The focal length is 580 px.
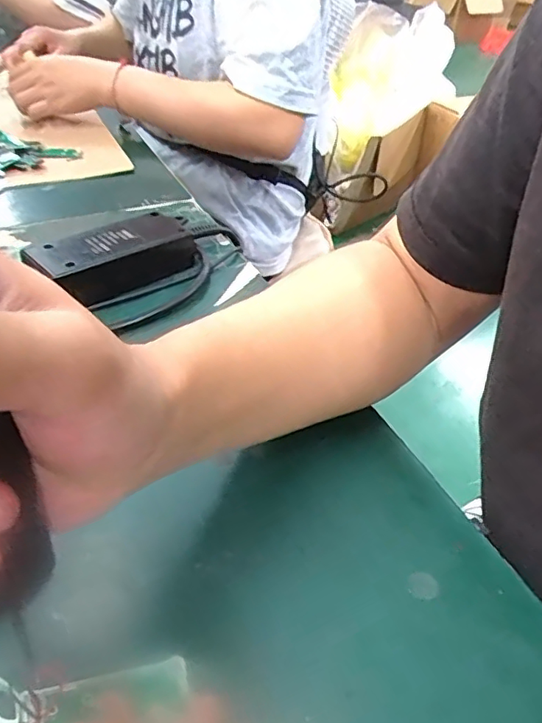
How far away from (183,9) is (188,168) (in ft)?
0.649

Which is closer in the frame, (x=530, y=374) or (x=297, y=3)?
(x=530, y=374)

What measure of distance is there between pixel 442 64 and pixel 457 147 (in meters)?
2.018

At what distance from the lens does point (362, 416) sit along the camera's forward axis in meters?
0.315

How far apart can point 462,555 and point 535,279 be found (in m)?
0.128

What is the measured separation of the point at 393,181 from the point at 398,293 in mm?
1824

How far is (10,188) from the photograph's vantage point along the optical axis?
56.8 centimetres

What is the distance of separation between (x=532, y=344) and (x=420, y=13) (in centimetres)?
215.0

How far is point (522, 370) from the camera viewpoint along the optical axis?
0.270 m

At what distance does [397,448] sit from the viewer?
1.001 feet

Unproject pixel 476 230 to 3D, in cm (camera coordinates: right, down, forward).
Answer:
(10.4, -6.6, 29.1)

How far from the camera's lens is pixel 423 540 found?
27.1 cm

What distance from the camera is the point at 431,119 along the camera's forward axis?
2014mm

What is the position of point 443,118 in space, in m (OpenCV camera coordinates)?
(0.608, -0.856, 2.029)

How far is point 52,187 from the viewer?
580mm

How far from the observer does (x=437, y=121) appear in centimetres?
202.3

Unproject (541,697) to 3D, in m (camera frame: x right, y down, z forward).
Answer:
(0.102, 0.127, 0.217)

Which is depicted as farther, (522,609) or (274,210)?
(274,210)

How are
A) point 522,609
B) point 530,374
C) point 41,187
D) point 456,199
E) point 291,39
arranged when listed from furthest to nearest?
point 291,39 → point 41,187 → point 456,199 → point 530,374 → point 522,609

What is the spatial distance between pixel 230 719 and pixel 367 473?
13.4 centimetres

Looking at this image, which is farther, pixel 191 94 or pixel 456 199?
pixel 191 94

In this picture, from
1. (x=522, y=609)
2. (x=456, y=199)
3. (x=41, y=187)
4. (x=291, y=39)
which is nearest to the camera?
(x=522, y=609)

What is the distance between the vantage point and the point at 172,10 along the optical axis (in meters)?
0.724
